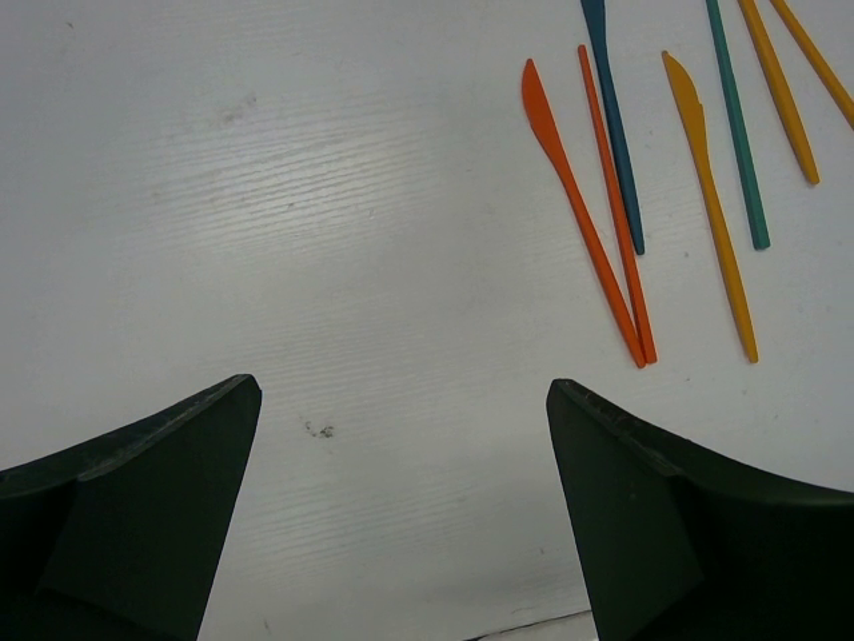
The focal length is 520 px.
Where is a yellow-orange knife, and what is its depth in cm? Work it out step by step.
Location: (689, 106)
Endpoints: (677, 61), (757, 357)
Apparent span = sqrt((757 - 677)**2 + (357 - 61)**2) = 307 px
Real span ~ 17.8 cm
Depth = focal length * real span / apparent span = 520 * 17.8 / 307 = 30.1 cm
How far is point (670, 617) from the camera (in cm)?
7.8
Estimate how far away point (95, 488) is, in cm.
7.7
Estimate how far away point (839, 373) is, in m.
0.305
